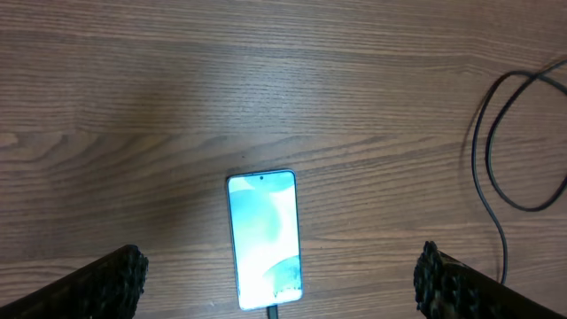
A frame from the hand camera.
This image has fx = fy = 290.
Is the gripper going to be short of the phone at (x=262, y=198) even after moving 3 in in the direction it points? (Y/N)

Y.

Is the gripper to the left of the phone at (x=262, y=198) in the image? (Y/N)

N.

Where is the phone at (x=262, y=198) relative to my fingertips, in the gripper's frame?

Left: 0.9 in, down: 4.0 in and forward: 7.5 in.

